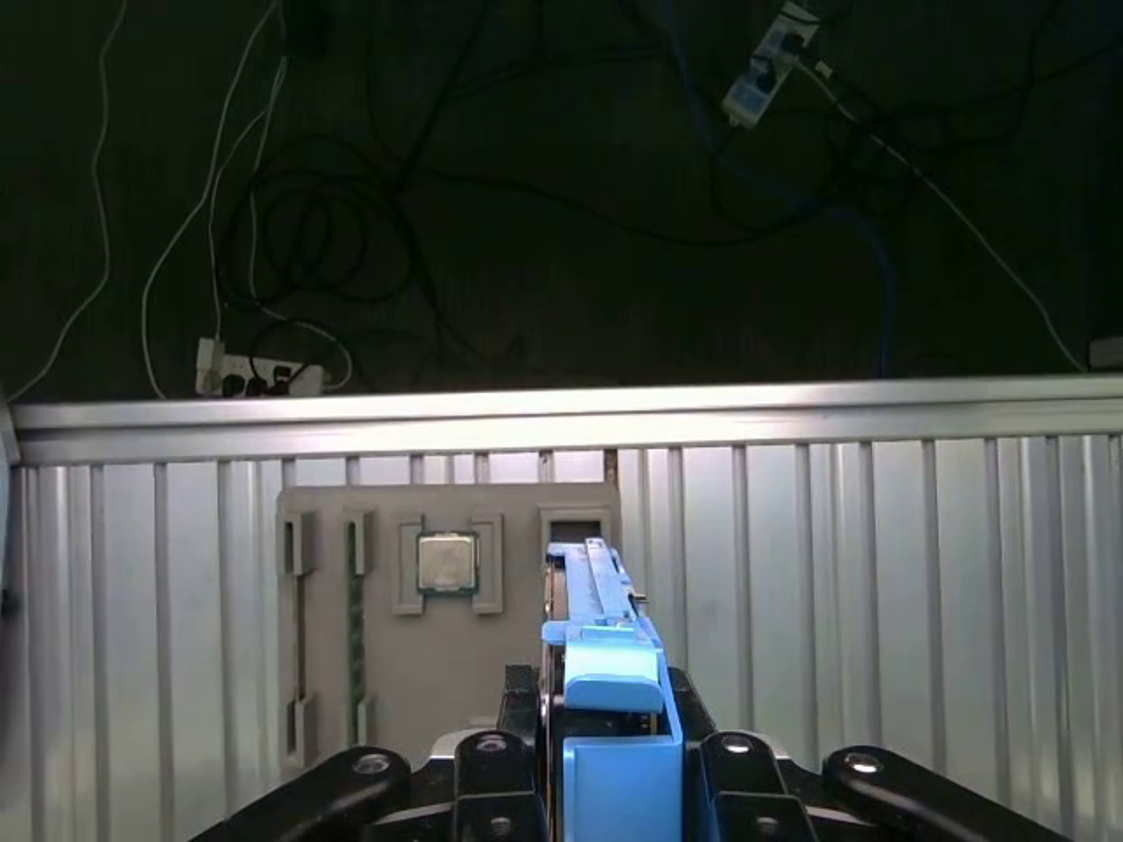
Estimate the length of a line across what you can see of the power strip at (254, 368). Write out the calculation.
Real span ~ 21.9 cm
Endpoints: (197, 368), (323, 368)
Span in pixels = 323 - 197 = 126 px
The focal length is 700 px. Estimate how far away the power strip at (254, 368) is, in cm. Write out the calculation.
Depth = focal length * real span / span in pixels = 700 * 21.9 / 126 = 121.7 cm
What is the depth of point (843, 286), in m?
1.29
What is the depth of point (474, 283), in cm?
128.1
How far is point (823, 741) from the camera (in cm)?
42.9
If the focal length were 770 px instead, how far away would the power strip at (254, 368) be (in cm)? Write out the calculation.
Depth = focal length * real span / span in pixels = 770 * 21.9 / 126 = 133.8 cm
